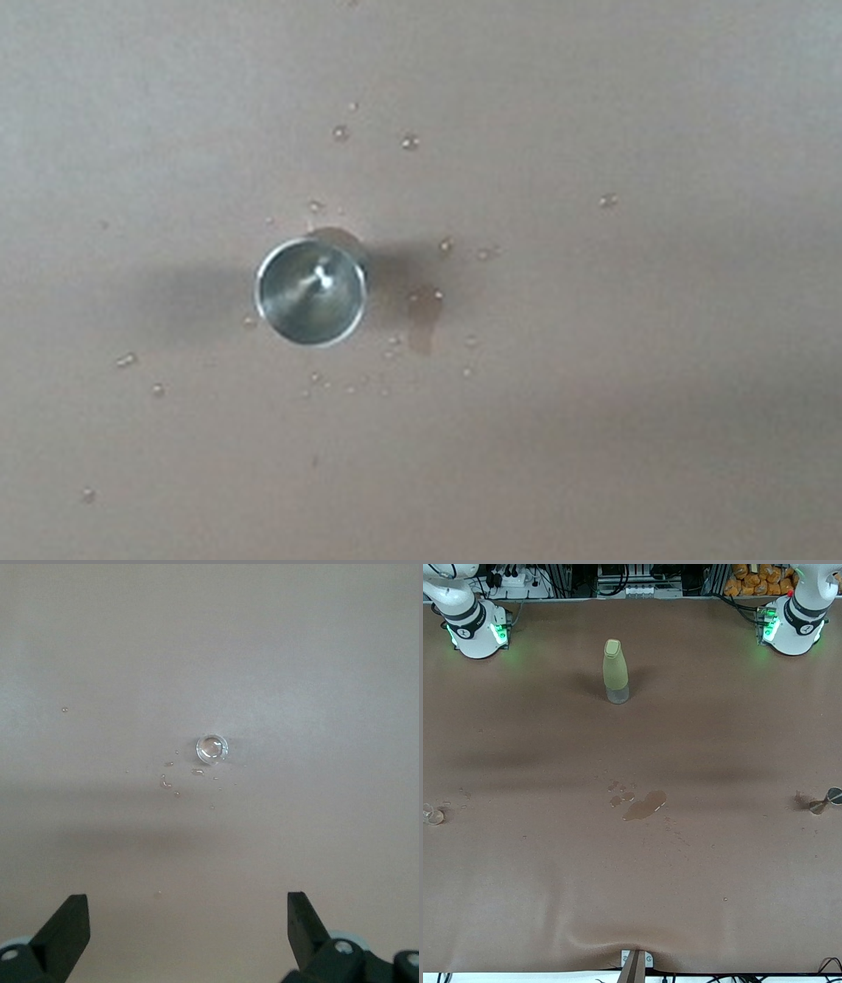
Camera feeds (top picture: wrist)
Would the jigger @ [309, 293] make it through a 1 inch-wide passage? No
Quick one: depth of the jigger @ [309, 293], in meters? 0.494 meters
